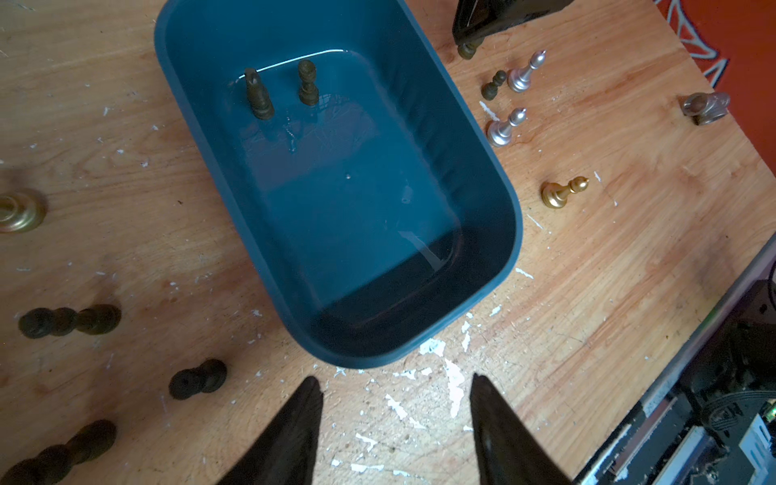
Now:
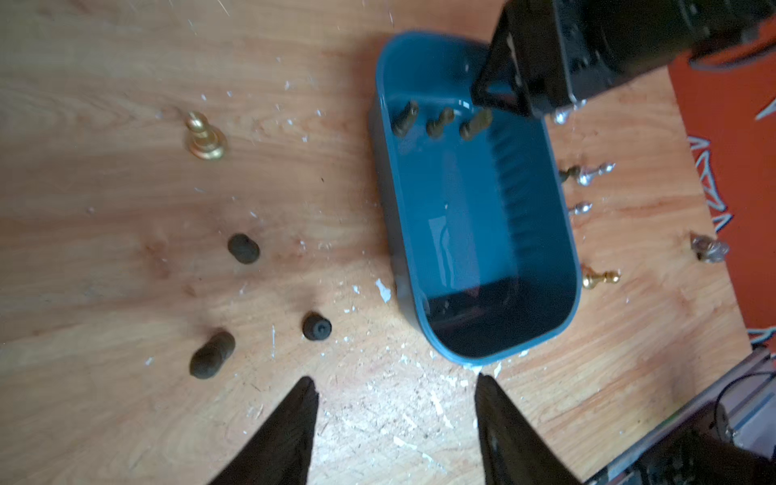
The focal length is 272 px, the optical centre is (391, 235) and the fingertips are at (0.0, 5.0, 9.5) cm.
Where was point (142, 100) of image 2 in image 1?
out of view
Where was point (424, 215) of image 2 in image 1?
[317, 197]
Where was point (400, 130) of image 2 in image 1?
[261, 111]
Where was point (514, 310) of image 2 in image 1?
[463, 268]
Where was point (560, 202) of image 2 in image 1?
[466, 119]
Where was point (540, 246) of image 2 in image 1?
[469, 182]
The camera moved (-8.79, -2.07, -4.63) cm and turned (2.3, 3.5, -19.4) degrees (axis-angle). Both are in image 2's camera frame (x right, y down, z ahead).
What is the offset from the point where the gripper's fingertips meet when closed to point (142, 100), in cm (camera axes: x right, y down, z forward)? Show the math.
Match in image 1: out of view, so can't triangulate
Depth by eye ≈ 19.2 cm
Right of the camera ≈ -17.7 cm
Down from the camera ≈ -8.9 cm
From the fingertips = (right, down, depth) − fingertips = (-17.7, -8.9, 19.2) − (0.0, 5.0, 9.5) = (-17.7, -13.9, 9.7) cm
Between the fingers? no
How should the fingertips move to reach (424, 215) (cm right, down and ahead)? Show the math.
Match in image 1: (317, 197)
Lens distortion: small
Corrected for the turn = (317, 197) rotated by (-2.3, -3.5, 19.4) degrees = (315, 182)
Parallax in x = 315 − 424 = -109 px
Pixels from centre = 315 − 391 = -76 px
Depth = (focal length × move right − pixels from centre × move ahead) / parallax = (272 × (-8.79) − (-76) × (-4.63)) / (-109) = (-2390.88 − 351.88) / (-109) = -2742.76 / (-109) = 25.2 cm
Right of the camera ≈ 3.0 cm
Down from the camera ≈ -1.7 cm
From the fingertips = (right, down, depth) − fingertips = (3.0, -1.7, 25.2) − (0.0, 5.0, 9.5) = (3.0, -6.7, 15.7) cm
Between the fingers? no
